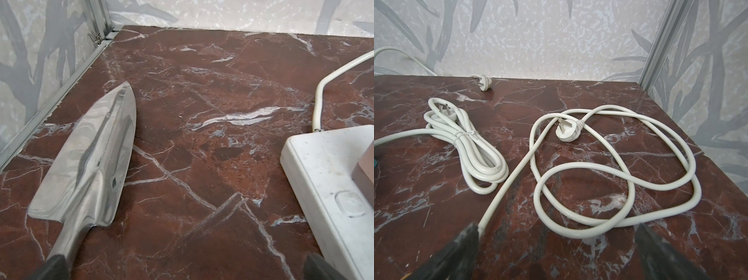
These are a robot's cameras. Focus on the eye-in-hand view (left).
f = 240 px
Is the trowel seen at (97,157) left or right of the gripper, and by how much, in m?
Best guess: 0.076 m left.

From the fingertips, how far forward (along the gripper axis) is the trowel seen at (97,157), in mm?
Still 112 mm.

